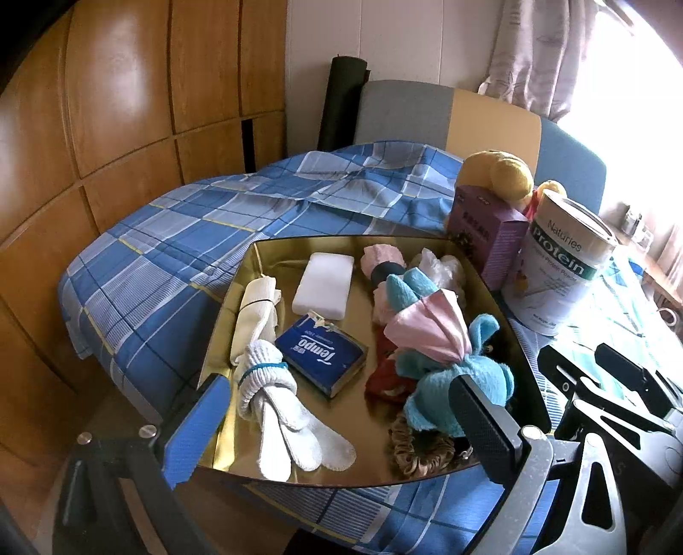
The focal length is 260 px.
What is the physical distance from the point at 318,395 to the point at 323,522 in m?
0.12

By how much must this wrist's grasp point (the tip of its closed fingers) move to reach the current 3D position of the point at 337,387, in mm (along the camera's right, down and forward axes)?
(-1, 42, 86)

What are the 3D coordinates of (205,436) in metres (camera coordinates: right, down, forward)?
(-0.049, 0.051, 0.077)

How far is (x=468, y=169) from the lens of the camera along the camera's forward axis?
36.1 centimetres

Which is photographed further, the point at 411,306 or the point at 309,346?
the point at 309,346

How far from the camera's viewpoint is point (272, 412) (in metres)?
0.18

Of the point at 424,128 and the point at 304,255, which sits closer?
the point at 304,255

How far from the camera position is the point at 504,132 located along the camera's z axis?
2.297 feet

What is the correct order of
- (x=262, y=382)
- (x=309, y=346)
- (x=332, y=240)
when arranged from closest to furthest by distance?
1. (x=262, y=382)
2. (x=309, y=346)
3. (x=332, y=240)

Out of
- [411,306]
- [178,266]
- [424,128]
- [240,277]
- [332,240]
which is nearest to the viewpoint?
[411,306]

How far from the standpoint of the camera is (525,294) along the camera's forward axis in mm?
281

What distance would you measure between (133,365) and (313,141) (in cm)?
137.6

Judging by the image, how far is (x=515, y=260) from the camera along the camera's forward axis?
0.971ft

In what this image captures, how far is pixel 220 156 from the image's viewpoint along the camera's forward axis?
2.999ft

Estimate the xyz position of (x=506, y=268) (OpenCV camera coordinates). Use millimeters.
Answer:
(232, -40, 306)

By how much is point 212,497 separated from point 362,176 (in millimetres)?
691

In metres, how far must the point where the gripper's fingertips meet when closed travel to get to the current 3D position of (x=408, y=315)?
0.09

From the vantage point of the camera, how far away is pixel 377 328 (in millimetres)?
283

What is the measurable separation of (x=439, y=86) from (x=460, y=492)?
46.80 inches

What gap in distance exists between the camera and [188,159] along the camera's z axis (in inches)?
30.47

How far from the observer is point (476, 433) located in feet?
0.25

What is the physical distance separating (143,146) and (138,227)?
1.192 ft

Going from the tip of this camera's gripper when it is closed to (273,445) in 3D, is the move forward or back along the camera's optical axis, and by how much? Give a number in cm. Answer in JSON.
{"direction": "forward", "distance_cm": 2.5}

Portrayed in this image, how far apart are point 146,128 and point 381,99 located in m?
0.89

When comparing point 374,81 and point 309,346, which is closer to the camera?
point 309,346

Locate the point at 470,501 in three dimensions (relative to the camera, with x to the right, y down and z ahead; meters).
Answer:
(0.110, 0.169, 0.147)

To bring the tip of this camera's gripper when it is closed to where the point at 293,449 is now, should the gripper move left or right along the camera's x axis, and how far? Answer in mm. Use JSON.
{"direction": "left", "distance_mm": 32}
